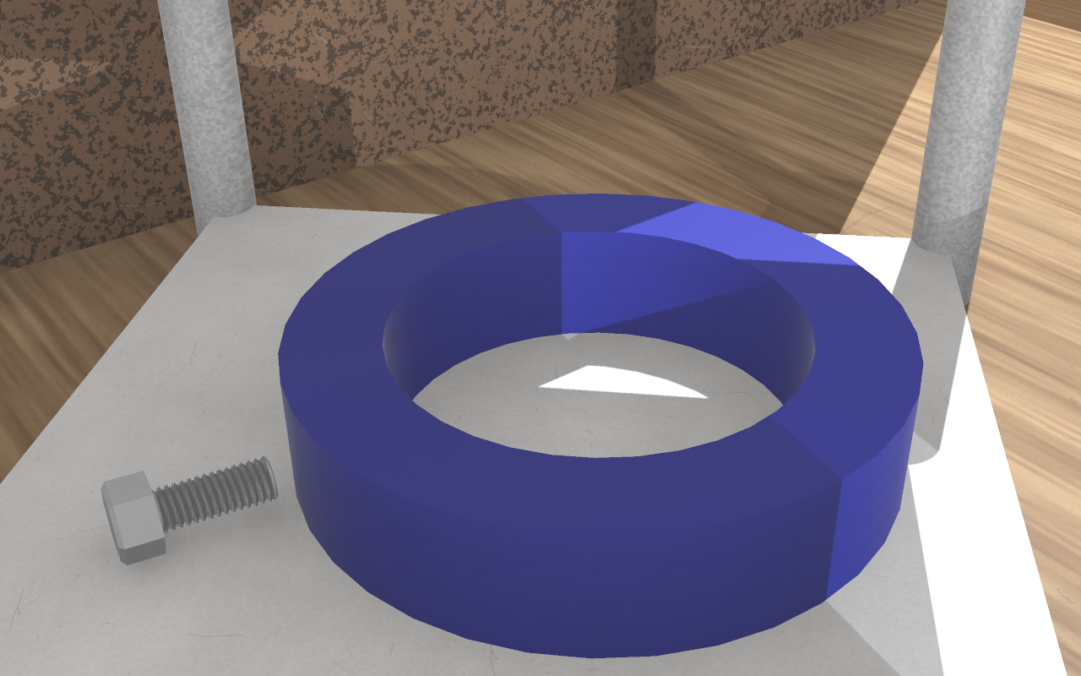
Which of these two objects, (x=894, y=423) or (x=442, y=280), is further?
(x=442, y=280)

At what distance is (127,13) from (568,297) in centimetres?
14.2

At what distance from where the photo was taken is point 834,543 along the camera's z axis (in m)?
0.197

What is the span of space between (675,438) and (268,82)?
175mm

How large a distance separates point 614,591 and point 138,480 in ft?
0.269

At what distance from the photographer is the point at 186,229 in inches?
13.76

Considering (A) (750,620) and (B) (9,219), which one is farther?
(B) (9,219)

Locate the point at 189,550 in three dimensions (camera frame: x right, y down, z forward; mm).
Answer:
(-59, 36, 215)

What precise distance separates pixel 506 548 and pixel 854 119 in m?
0.268

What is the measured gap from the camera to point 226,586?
207 millimetres

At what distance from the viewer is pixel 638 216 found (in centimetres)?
26.5

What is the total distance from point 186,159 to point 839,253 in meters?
0.163

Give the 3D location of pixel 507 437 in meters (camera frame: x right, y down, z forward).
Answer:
(-0.006, 0.019, 0.241)

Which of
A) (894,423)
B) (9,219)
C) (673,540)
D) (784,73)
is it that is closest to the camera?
(673,540)

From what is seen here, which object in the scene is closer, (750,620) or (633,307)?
(750,620)

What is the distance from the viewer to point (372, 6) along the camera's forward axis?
0.363 meters

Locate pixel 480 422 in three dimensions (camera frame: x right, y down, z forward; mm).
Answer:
(-12, 16, 245)

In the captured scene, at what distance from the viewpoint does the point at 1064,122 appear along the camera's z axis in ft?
1.328

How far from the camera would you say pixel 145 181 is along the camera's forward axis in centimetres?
34.3

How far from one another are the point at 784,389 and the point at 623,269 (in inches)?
1.66

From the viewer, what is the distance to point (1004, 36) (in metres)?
0.273

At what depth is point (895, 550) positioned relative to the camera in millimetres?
212

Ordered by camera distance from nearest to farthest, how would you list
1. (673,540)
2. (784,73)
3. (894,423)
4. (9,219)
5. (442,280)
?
(673,540) → (894,423) → (442,280) → (9,219) → (784,73)
